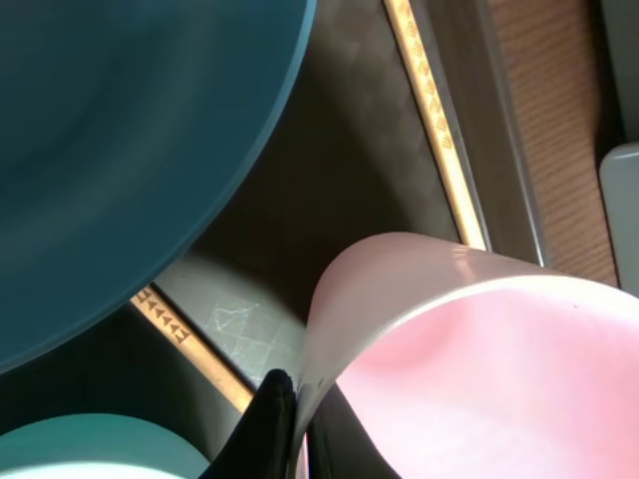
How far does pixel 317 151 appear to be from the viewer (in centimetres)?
15.5

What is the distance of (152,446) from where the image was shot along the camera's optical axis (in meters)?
0.135

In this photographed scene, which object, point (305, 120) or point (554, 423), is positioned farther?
point (305, 120)

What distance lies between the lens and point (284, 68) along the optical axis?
0.092 m

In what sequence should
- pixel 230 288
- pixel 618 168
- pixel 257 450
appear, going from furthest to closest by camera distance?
pixel 618 168 > pixel 230 288 > pixel 257 450

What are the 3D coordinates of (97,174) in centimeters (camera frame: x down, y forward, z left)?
(-1.8, 11.5, 6.1)

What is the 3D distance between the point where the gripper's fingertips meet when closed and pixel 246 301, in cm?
6.2

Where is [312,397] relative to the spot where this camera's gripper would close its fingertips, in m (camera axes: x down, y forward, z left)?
(-0.007, -0.020, -0.005)

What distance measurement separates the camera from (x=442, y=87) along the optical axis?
0.547 ft

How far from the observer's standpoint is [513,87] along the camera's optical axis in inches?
7.23

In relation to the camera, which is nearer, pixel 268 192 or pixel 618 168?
pixel 268 192

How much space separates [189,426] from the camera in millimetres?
150

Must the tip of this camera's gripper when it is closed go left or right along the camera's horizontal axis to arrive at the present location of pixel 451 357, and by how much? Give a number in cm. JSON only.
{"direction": "right", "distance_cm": 4.7}

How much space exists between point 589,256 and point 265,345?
0.159 meters

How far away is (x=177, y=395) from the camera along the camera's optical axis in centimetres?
14.8

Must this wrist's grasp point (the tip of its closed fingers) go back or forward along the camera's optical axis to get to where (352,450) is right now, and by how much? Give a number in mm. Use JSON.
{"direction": "back", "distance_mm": 35}

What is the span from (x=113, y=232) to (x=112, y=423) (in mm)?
76

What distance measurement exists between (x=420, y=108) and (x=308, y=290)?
8.1 centimetres

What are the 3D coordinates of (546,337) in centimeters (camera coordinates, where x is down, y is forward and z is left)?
(2.4, 11.0, -5.6)

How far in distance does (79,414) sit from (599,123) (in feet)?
0.798

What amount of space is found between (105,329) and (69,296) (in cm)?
5.8

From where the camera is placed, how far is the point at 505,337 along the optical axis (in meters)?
0.122

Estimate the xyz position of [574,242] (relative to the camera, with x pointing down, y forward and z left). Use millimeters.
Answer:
(2, 207, -118)

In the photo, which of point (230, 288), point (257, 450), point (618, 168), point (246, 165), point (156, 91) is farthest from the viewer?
point (618, 168)

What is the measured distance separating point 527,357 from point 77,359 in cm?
13.4

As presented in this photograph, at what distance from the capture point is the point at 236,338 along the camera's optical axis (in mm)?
153

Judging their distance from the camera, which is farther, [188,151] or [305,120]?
[305,120]
